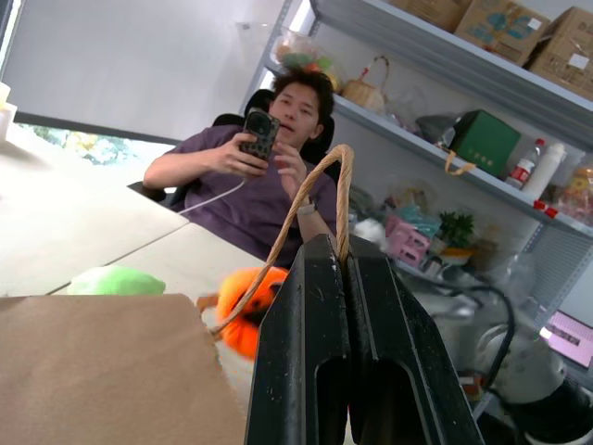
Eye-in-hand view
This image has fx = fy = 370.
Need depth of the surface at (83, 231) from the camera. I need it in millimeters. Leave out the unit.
467

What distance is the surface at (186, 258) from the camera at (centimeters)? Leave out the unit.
54

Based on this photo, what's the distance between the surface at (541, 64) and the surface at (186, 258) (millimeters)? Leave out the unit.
1328

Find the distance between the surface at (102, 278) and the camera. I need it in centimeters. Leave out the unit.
30

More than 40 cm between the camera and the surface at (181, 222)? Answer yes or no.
Yes.

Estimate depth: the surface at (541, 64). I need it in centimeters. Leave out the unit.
121

